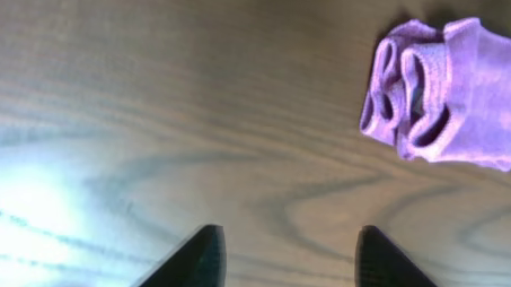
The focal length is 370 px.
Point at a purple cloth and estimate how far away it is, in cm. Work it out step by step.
Position in the image: (448, 92)
Opposite edges: (437, 160), (457, 22)
Span in the image = √((457 − 437)² + (160 − 22)²) = 139 px
Real span ≈ 10.8 cm
Depth = focal length × real span ÷ span in the image = 370 × 10.8 ÷ 139 = 28.7 cm
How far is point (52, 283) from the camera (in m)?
0.22
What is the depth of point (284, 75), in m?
0.27
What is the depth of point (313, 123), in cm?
27.7
